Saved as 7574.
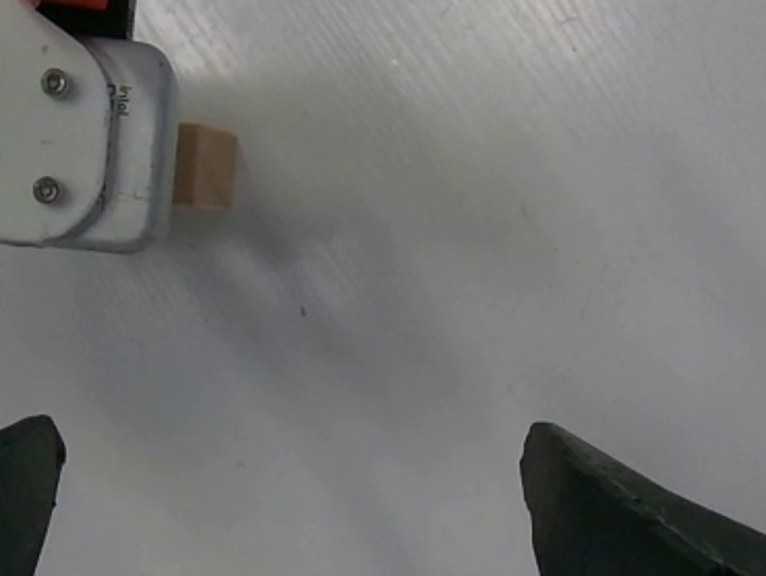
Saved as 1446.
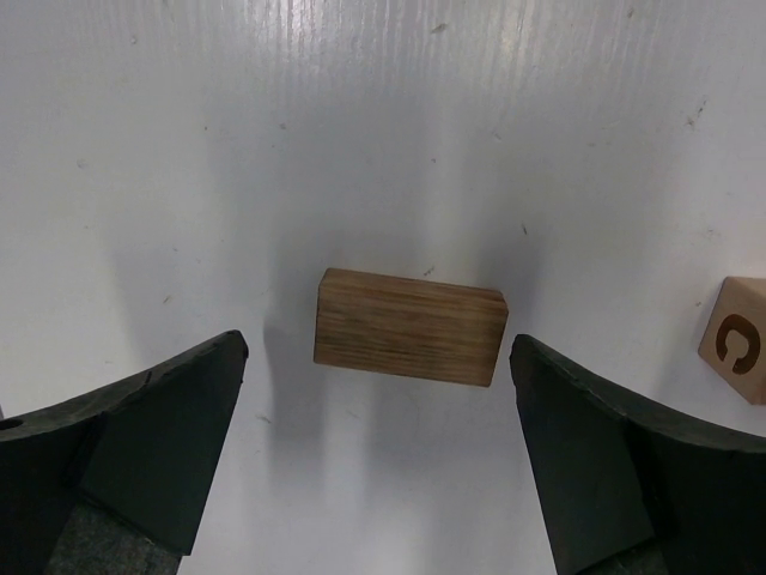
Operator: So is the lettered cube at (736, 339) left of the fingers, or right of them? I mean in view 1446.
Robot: right
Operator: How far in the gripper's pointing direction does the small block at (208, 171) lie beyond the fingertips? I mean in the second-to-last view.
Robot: 155mm
